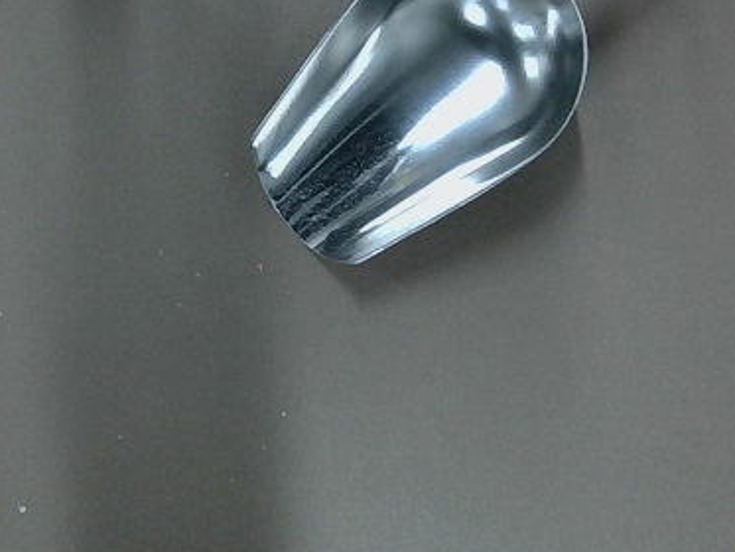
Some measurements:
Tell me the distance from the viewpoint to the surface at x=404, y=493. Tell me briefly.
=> 15.2 in from the camera.
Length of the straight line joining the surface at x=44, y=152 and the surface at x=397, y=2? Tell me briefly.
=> Around 6.6 in.
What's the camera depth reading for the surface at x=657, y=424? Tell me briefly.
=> About 15.0 in from the camera.
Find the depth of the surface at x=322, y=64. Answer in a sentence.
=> That's 14.3 in.
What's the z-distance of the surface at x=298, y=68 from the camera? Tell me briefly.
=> Approximately 15.5 in.
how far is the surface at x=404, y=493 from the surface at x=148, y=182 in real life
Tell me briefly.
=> ~6.8 in
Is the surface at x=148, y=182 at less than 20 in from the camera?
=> yes
